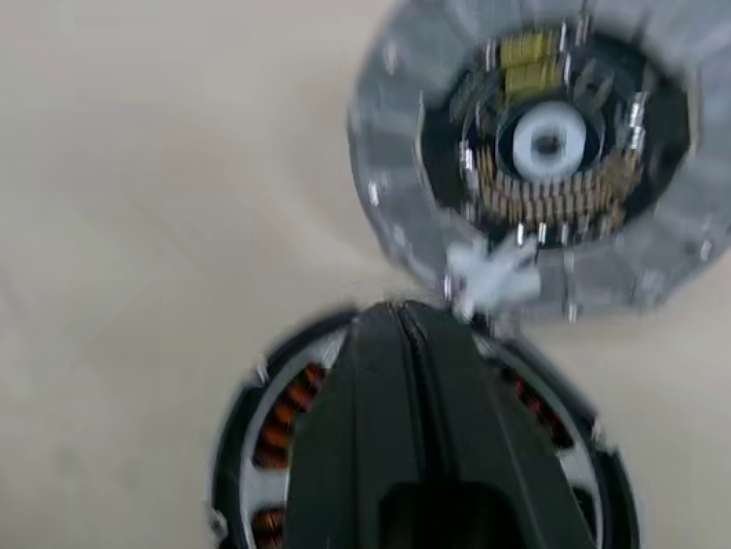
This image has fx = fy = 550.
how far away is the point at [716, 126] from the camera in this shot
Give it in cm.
Approximately 11.6 cm
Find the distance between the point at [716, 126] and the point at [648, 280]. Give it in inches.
Approximately 1.5 in
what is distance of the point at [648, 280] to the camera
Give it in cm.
Approximately 13.3 cm
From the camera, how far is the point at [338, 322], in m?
Approximately 0.142 m
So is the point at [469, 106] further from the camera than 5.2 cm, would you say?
Yes
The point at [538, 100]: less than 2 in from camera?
No
